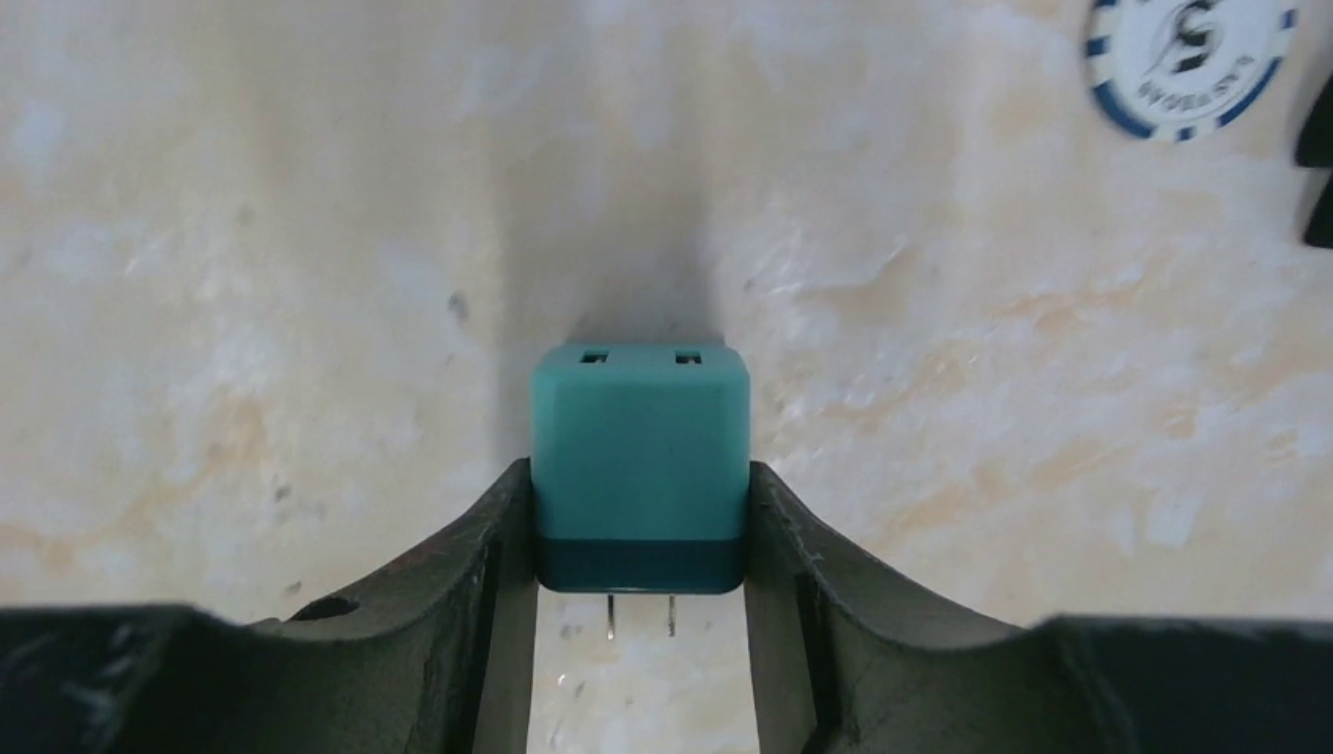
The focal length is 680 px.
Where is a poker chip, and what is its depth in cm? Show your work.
Location: (1201, 65)
Endpoints: (1086, 71), (1277, 71)
Size in the image = 1277 - 1086 = 191 px
Real size ≈ 3.9 cm
Distance = focal length × real size / size in the image = 680 × 3.9 / 191 = 13.9 cm
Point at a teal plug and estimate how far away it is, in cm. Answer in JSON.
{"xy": [637, 448], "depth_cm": 12.2}
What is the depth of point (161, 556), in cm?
15.5
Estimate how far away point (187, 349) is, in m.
0.141
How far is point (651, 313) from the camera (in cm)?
14.5
